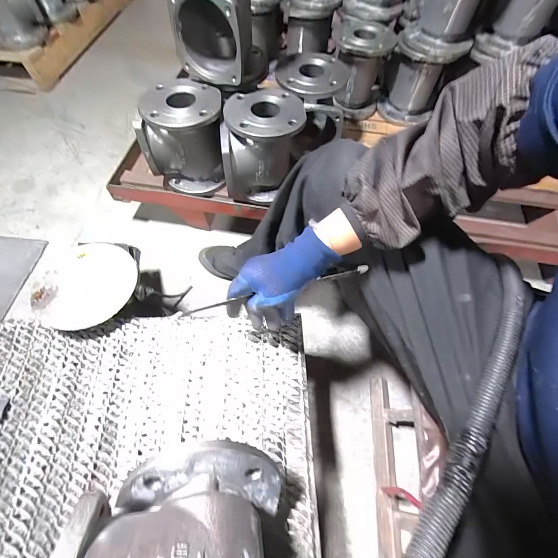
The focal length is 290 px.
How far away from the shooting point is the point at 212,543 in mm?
250

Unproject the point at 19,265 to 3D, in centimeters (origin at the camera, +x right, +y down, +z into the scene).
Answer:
(-69.5, -3.6, 78.9)

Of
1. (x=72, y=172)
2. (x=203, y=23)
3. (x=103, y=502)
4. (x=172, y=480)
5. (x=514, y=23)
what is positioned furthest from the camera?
(x=72, y=172)

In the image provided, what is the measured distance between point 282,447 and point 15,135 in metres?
1.380

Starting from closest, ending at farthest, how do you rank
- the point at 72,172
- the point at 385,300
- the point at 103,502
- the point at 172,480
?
the point at 103,502 → the point at 172,480 → the point at 385,300 → the point at 72,172

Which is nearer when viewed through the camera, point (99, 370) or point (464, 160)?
point (464, 160)

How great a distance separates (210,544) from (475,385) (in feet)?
0.926

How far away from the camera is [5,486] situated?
40.1cm

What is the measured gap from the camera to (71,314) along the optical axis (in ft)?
1.578

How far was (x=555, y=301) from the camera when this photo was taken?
195 millimetres

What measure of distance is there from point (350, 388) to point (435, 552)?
0.457 m

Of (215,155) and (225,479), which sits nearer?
(225,479)

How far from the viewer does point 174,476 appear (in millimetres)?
302

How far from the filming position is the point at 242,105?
64.3cm

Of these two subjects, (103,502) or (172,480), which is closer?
(103,502)

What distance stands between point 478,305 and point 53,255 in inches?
38.23

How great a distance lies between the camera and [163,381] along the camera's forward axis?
0.474 metres

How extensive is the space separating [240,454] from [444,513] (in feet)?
0.614

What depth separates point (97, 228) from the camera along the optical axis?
34.73 inches

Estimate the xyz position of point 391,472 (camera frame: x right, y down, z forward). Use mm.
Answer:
(211, 364, 556)

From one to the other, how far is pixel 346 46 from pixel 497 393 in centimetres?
93.4

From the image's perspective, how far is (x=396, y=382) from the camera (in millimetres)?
662

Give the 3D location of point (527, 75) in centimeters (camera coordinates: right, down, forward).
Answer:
(18.7, -15.3, 22.2)
